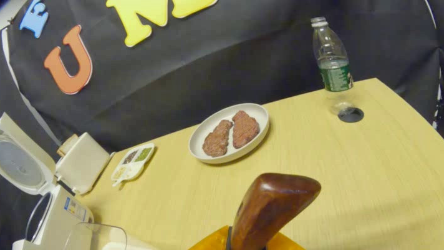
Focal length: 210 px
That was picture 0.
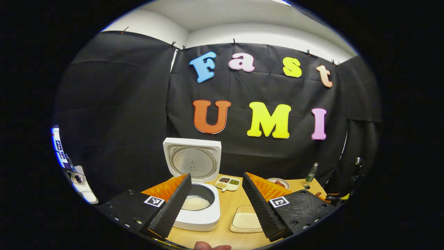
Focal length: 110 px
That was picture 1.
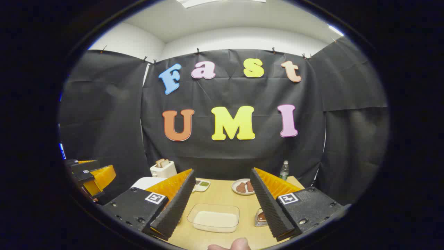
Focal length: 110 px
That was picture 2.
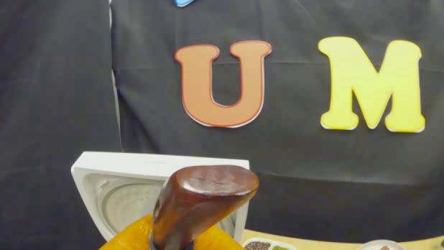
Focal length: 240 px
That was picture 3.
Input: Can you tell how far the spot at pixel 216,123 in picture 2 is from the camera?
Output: approximately 95.6 centimetres
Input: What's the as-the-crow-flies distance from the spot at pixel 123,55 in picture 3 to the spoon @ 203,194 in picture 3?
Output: approximately 86.8 centimetres
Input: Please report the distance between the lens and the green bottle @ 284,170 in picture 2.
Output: approximately 60.8 centimetres
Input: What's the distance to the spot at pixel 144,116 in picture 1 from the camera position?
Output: approximately 72.1 centimetres
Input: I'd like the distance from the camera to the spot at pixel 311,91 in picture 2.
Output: approximately 82.7 centimetres
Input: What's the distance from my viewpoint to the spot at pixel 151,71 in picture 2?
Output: approximately 83.9 centimetres
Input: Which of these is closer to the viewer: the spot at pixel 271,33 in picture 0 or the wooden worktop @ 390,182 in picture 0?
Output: the wooden worktop @ 390,182 in picture 0
